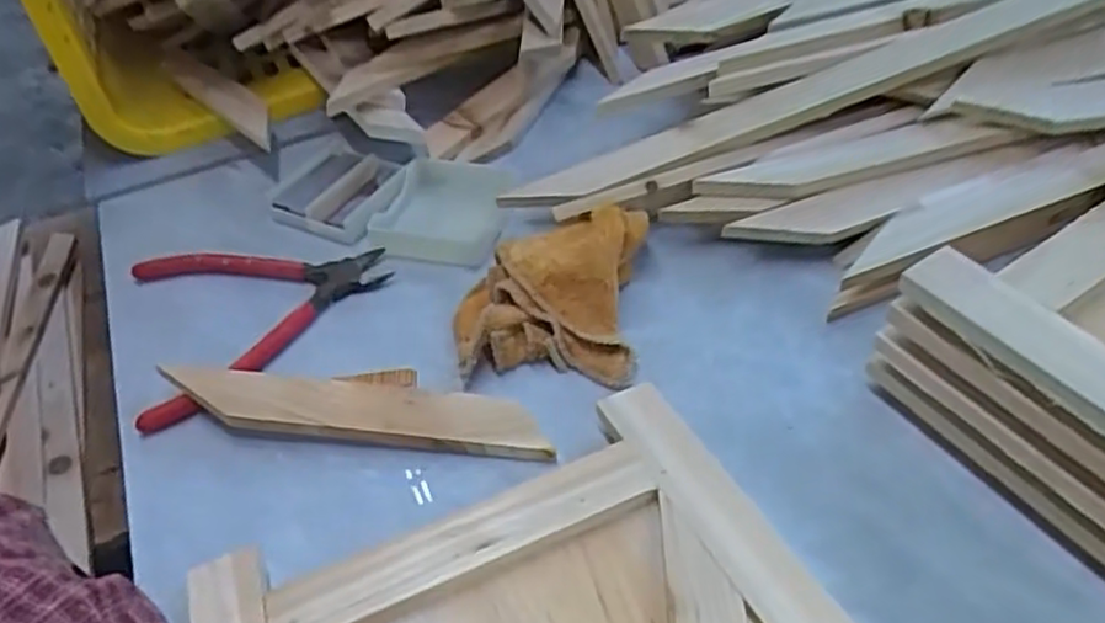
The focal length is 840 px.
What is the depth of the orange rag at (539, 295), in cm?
43.4
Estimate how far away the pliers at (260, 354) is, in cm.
46.7
